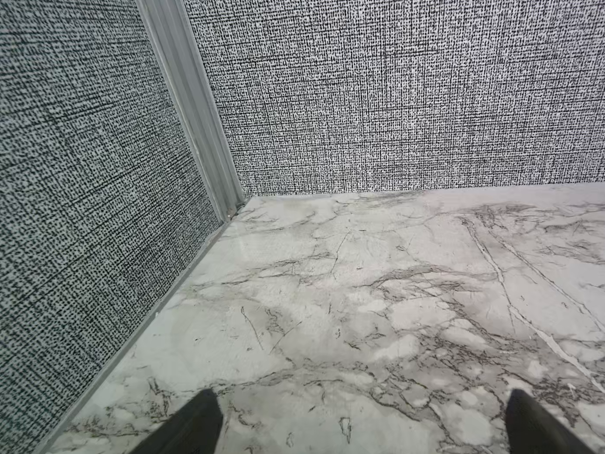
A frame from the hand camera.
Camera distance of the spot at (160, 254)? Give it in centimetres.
44.6 cm.
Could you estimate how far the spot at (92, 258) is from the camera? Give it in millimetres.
358 mm.
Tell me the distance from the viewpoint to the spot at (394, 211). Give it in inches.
16.0 in.
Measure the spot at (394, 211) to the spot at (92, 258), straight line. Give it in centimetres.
35.9 cm.
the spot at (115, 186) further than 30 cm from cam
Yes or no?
Yes.
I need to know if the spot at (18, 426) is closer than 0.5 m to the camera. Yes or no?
Yes.
